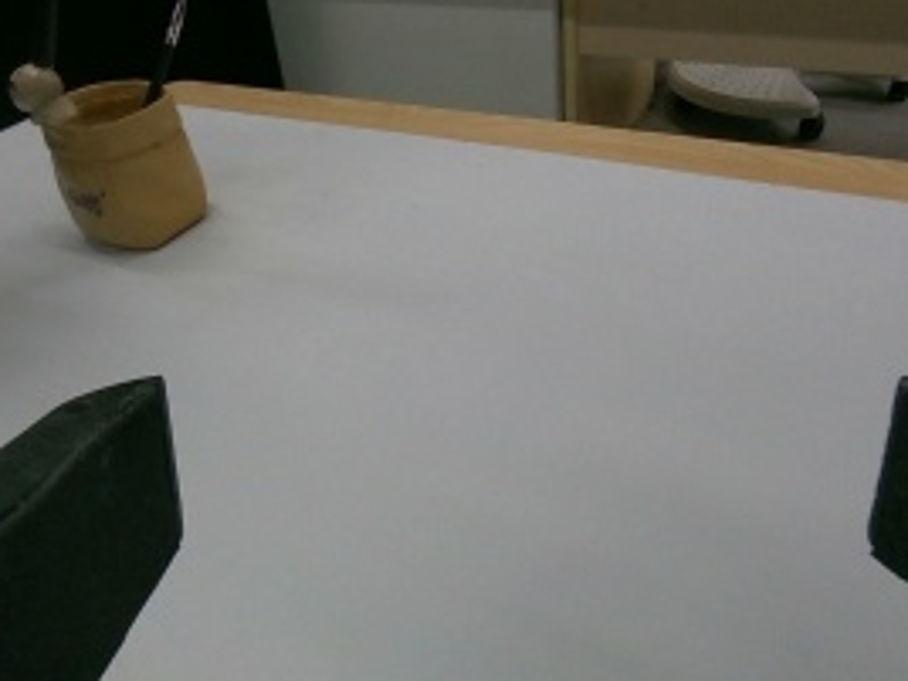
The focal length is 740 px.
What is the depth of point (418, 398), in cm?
30.7
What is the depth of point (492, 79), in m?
1.592
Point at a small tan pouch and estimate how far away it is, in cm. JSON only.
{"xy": [127, 164], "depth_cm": 39.9}
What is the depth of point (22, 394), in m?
0.335
